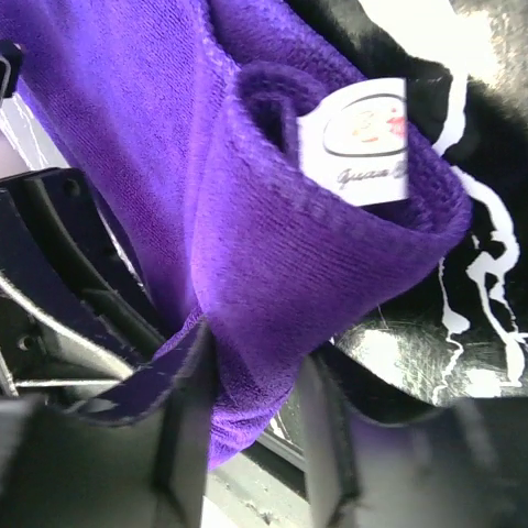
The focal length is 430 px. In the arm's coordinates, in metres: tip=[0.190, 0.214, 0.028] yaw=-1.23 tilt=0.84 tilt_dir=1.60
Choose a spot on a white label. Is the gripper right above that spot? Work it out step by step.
White label: pixel (354, 134)
Going straight down, the gripper lands at: (290, 301)
Offset right in the picture: about 0.029 m
Offset up in the picture: about 0.073 m
Picture right, in the arm's axes = (cos(yaw), sin(yaw)) = (cos(-1.23), sin(-1.23)) = (0.334, -0.942)
Picture up, in the arm's axes = (-sin(yaw), cos(yaw)) = (0.942, 0.334)
Move = offset right * picture right + offset up * picture up = 0.029 * (0.334, -0.942) + 0.073 * (0.942, 0.334) = (0.078, -0.003) m
New position = tip + move = (0.190, 0.214) + (0.078, -0.003) = (0.268, 0.211) m
Length of the move = sqrt(0.078^2 + (-0.003)^2) = 0.078 m
Lined up (within 0.02 m)? 0.078 >= 0.02, so no
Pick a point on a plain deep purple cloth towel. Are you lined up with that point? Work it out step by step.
Plain deep purple cloth towel: pixel (173, 99)
Going straight down, the gripper lands at: (290, 301)
Offset right in the picture: about -0.048 m
Offset up in the picture: about 0.064 m
Picture right, in the arm's axes = (cos(yaw), sin(yaw)) = (cos(-1.23), sin(-1.23)) = (0.334, -0.942)
Picture up, in the arm's axes = (-sin(yaw), cos(yaw)) = (0.942, 0.334)
Move = offset right * picture right + offset up * picture up = -0.048 * (0.334, -0.942) + 0.064 * (0.942, 0.334) = (0.044, 0.067) m
New position = tip + move = (0.190, 0.214) + (0.044, 0.067) = (0.234, 0.281) m
Length of the move = sqrt(0.044^2 + 0.067^2) = 0.080 m
Lined up (within 0.02 m)? 0.080 >= 0.02, so no
